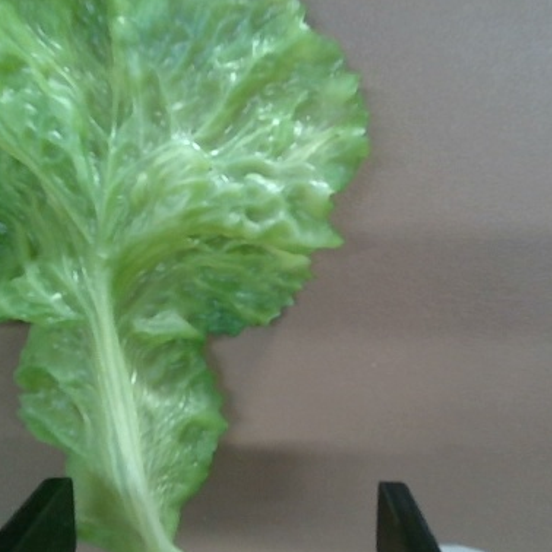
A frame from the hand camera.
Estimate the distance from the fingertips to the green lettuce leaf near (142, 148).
approx. 101 millimetres
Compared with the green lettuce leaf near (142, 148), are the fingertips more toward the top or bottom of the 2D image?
bottom
